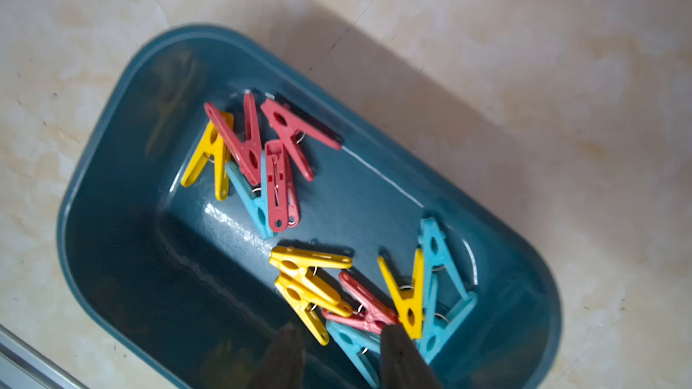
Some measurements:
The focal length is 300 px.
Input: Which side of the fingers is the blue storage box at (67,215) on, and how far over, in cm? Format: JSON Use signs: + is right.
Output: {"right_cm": -14.5}
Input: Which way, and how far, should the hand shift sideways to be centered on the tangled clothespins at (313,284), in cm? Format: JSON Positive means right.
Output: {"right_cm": -1.6}
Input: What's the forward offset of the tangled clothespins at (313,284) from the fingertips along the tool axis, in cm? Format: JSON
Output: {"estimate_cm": 9.1}
